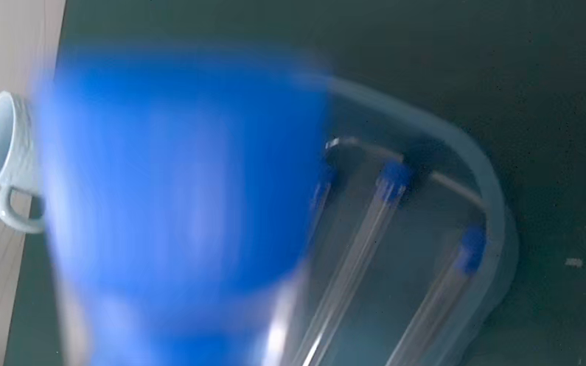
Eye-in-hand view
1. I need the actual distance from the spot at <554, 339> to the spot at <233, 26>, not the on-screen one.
~29.5 cm
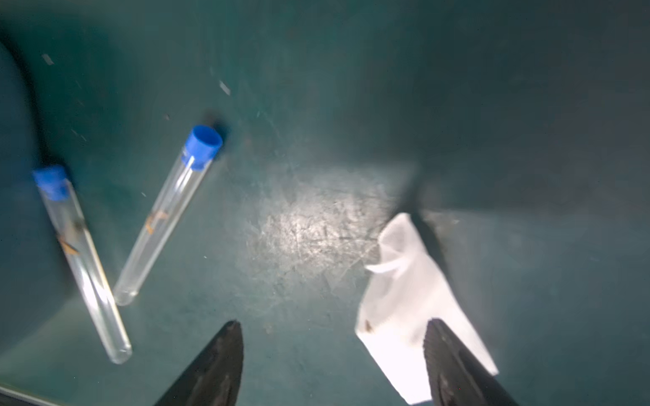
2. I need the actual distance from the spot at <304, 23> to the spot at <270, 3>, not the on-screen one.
~1.8 cm
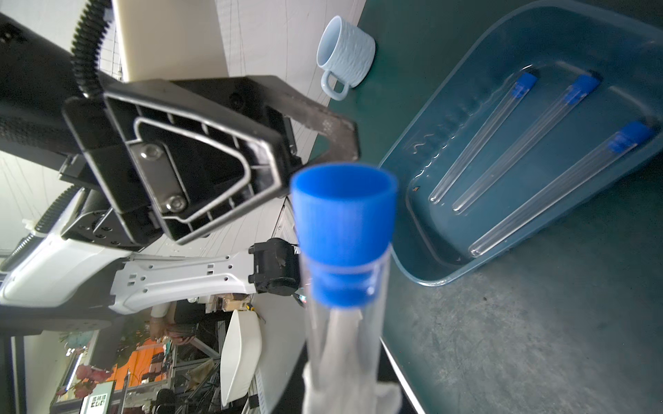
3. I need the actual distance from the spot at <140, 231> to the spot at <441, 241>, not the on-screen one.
~29.1 cm
